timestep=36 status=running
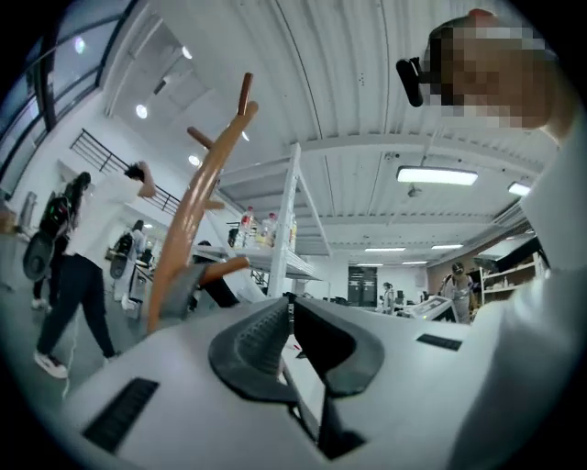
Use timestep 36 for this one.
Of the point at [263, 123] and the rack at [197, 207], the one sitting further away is the point at [263, 123].
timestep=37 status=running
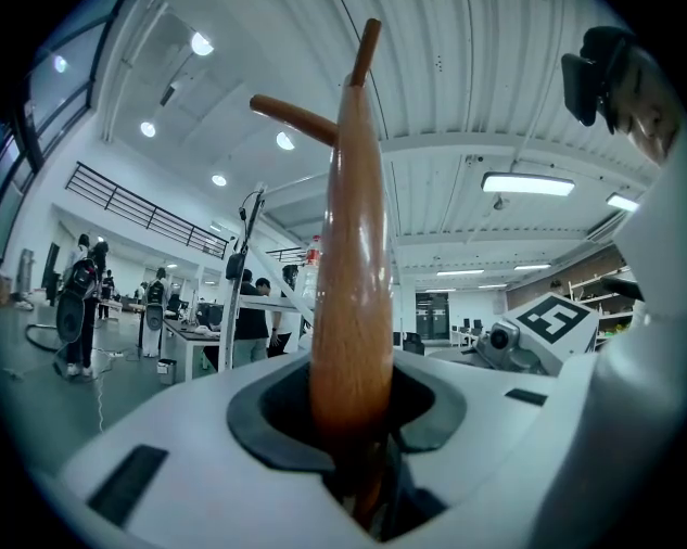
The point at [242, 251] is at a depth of 60.2 cm.
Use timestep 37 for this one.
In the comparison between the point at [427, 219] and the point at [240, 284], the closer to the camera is the point at [240, 284].
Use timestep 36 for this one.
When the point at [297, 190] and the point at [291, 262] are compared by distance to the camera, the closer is the point at [291, 262].
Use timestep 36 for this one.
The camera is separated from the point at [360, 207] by 281.3 cm.
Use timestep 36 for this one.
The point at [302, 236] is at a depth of 157.7 cm.
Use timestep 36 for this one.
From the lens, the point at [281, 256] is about 45.4 cm away.
